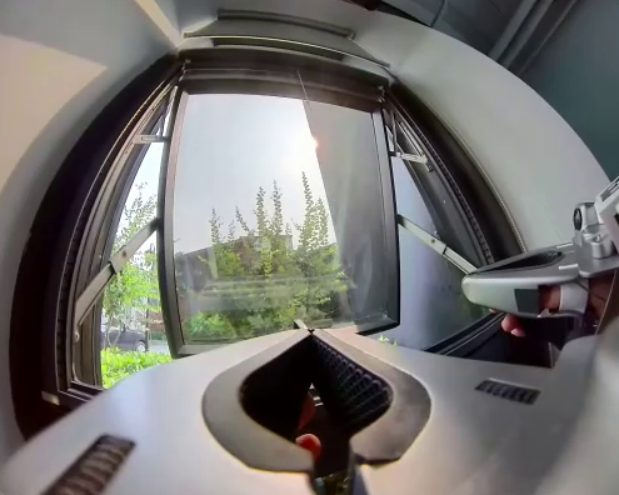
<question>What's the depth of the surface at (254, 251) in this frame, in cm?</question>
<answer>49.9 centimetres</answer>
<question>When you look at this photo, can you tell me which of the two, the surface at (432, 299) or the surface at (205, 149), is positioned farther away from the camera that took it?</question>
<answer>The surface at (432, 299)</answer>
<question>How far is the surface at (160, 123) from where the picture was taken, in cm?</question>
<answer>35.0 centimetres</answer>
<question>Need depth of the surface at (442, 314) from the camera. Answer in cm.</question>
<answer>50.8 centimetres</answer>
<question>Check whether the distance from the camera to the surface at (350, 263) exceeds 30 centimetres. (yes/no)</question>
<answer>Yes</answer>
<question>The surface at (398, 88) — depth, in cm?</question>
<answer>49.5 centimetres</answer>
